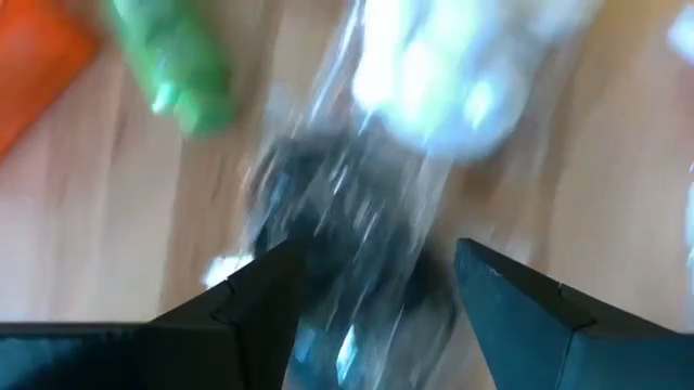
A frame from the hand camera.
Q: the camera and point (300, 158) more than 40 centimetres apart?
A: No.
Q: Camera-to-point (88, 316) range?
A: Maybe 20.0 centimetres.
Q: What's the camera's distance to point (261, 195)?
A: Point (261, 195) sits about 17.6 centimetres away.
